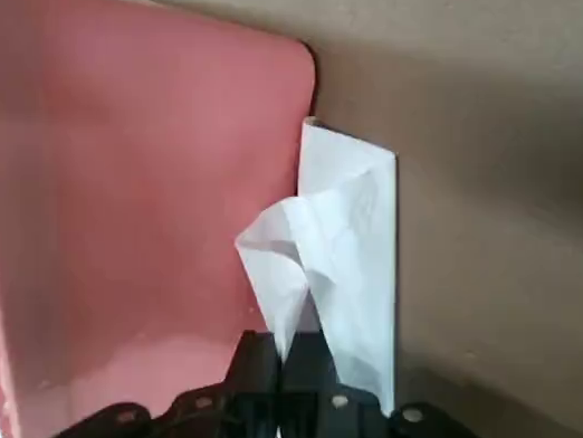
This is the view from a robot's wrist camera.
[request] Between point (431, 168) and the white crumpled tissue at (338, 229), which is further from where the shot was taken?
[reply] the white crumpled tissue at (338, 229)
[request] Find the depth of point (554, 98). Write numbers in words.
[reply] ninety-four millimetres
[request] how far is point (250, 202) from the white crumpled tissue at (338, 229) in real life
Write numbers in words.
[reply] thirty-three millimetres
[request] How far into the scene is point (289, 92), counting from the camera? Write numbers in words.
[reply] one hundred forty-four millimetres
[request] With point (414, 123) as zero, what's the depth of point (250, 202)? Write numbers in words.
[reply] thirty millimetres
